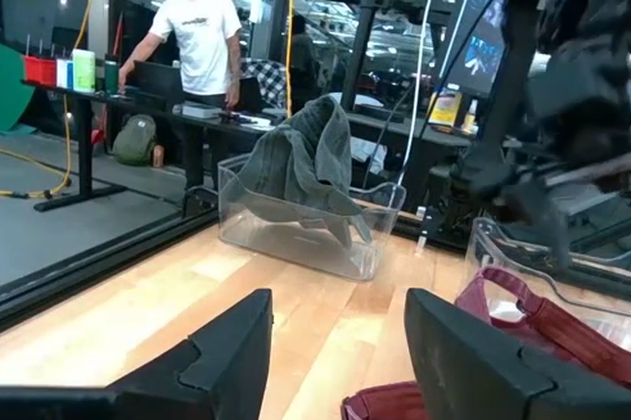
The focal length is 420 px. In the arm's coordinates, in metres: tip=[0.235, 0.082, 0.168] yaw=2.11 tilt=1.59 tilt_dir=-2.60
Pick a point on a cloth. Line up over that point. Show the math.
Cloth: at (294, 172)
Going straight down, the gripper lands: below the image
Error right in the image ≈ -0.003 m
Error up in the image ≈ 0.416 m
Image right, in the arm's axes = (cos(yaw), sin(yaw)) = (cos(2.11), sin(2.11)) = (-0.513, 0.858)
Image up, in the arm's axes = (-sin(yaw), cos(yaw)) = (-0.858, -0.513)
Move = error right · image right + error up · image up = -0.003 · (-0.513, 0.858) + 0.416 · (-0.858, -0.513) = (-0.355, -0.216) m
Target = tip + move = (0.235, 0.082) + (-0.355, -0.216) = (-0.120, -0.134) m
Length of the move = √((-0.355)² + (-0.216)²) = 0.416 m
Lined up before the move (within 0.02 m)? 0.416 ≥ 0.02, so no
